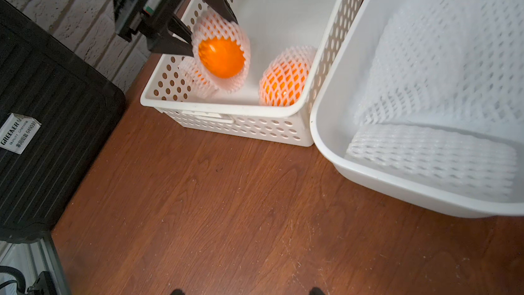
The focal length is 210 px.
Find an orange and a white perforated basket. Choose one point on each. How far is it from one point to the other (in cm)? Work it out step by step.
Orange: at (220, 53), depth ≈ 23.5 cm
White perforated basket: at (283, 20), depth ≈ 33.5 cm
Offset across the image ≈ 13.6 cm
Depth offset = 33.5 - 23.5 = 10.0 cm
Total distance = sqrt(offset across the image^2 + depth offset^2) = sqrt(13.6^2 + 10.0^2) = 16.9 cm
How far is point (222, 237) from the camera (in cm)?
26.6
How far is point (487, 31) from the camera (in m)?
0.174
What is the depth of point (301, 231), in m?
0.222
